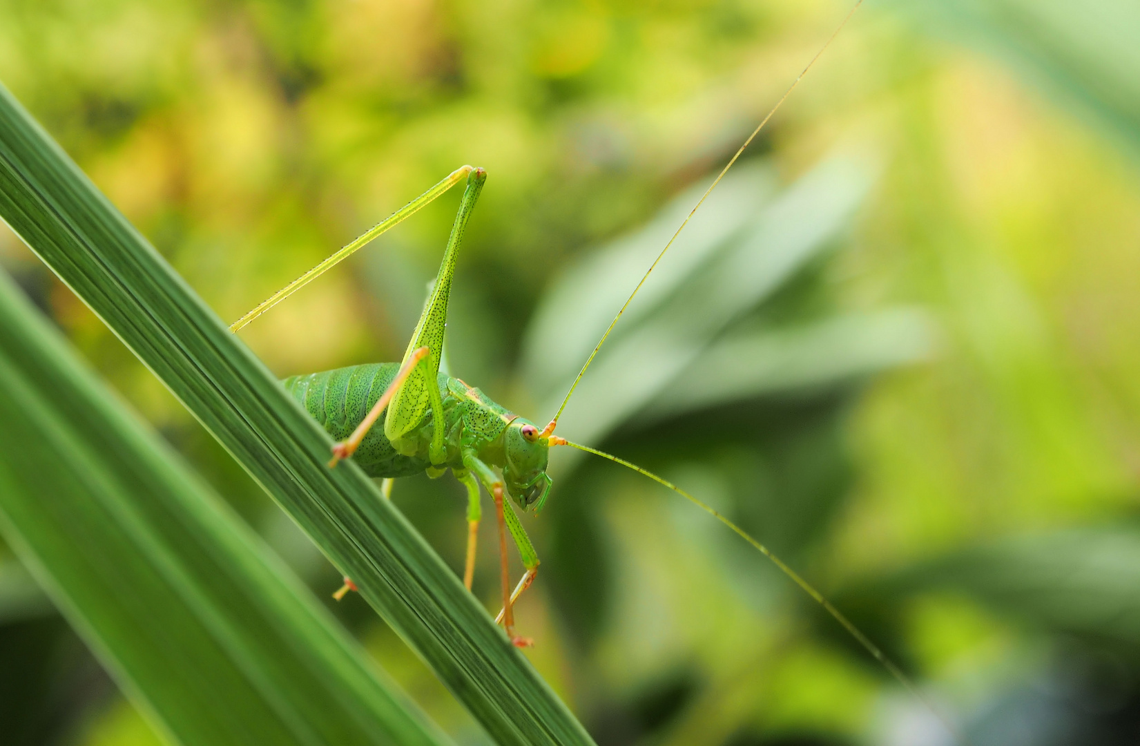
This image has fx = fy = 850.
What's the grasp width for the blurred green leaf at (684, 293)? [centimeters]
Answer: About 2.0 centimeters
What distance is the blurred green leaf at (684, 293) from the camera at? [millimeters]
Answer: About 84 millimeters
